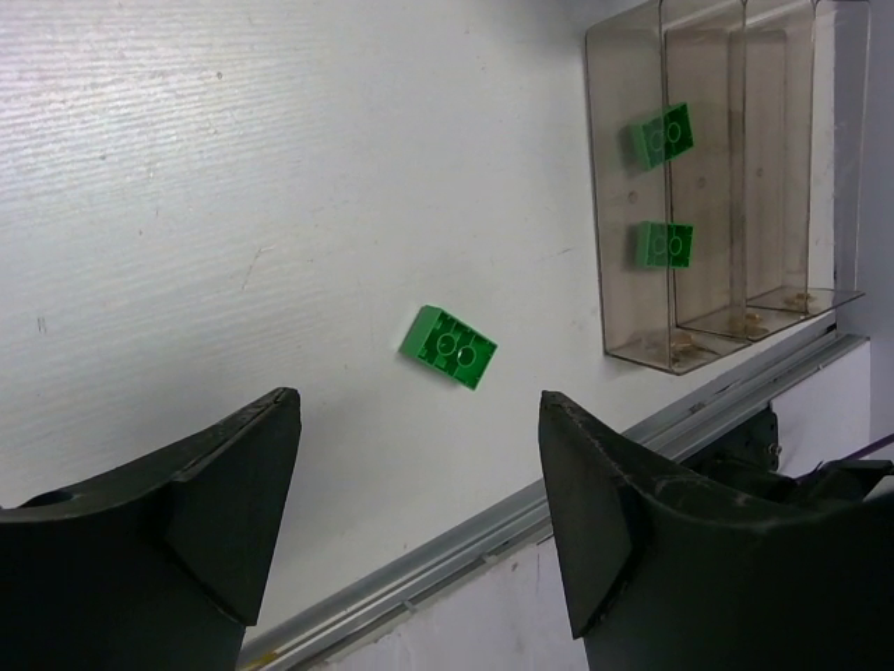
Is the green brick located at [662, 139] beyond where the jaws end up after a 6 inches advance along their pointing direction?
Yes
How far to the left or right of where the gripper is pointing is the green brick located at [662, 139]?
Right: 6.1 inches
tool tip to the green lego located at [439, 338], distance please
6.5 inches
